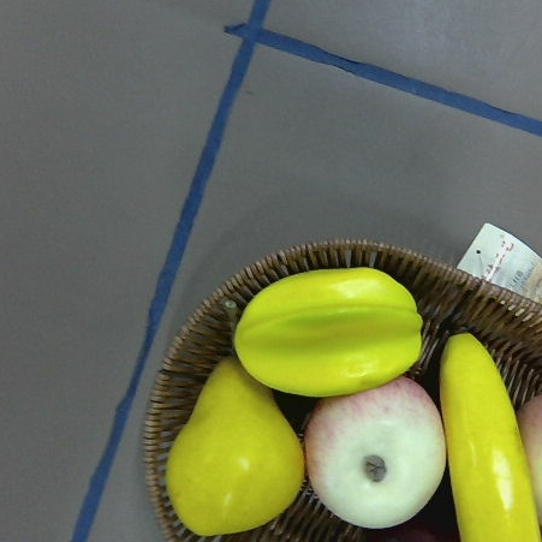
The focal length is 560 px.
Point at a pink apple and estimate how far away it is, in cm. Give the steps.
Pixel: (374, 442)
Endpoints: (309, 476), (443, 438)
Apparent size = √((443 − 309)² + (476 − 438)²) = 139 px
Actual size ≈ 7.2 cm
Depth = focal length × actual size ÷ apparent size = 560 × 7.2 ÷ 139 = 29.0 cm
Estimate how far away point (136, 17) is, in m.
0.355
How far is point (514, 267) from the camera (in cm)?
35.8
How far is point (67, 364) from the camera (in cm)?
35.2
